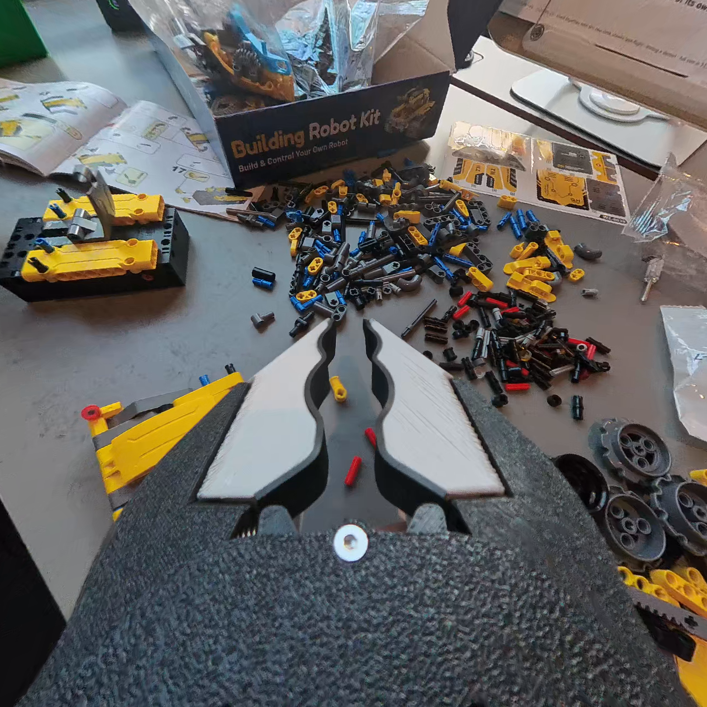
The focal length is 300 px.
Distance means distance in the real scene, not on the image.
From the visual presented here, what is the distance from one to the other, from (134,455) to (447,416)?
15.4 centimetres

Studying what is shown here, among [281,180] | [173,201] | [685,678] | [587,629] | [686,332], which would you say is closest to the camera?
[587,629]

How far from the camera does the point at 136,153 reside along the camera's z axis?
276mm

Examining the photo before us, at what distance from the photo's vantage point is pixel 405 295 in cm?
23.3

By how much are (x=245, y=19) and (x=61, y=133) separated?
208 mm

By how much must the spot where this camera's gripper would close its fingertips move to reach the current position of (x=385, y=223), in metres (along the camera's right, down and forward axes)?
(0.028, -0.098, 0.104)

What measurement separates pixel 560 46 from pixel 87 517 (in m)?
0.533

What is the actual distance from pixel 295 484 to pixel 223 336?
165 millimetres

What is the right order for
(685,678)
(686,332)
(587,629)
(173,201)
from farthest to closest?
(173,201) > (686,332) > (685,678) > (587,629)

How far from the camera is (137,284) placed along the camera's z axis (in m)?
0.212

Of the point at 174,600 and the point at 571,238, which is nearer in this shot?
the point at 174,600

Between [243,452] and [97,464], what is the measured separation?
154 millimetres

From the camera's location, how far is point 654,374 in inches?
8.41

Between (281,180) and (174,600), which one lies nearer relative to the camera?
(174,600)

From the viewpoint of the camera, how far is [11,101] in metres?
0.297

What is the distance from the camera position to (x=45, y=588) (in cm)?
19.9

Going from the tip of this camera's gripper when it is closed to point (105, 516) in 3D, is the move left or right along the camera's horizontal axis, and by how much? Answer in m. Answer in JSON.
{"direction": "left", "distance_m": 0.128}

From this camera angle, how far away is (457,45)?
0.267 metres

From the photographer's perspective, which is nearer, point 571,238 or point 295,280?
point 295,280

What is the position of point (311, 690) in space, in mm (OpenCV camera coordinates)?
(-5, 42, 37)

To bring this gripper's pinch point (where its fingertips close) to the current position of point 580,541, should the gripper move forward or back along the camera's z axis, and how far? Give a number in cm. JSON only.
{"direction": "back", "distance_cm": 9.7}

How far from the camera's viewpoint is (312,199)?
0.908 ft

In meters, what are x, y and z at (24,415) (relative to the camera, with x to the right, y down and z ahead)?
(-0.193, 0.036, 0.174)

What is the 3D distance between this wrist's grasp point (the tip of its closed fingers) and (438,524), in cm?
10.8

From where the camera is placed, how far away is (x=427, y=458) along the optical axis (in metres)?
0.071

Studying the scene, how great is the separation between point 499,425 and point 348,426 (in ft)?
0.378

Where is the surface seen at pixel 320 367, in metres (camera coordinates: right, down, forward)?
(-0.011, 0.005, 0.102)
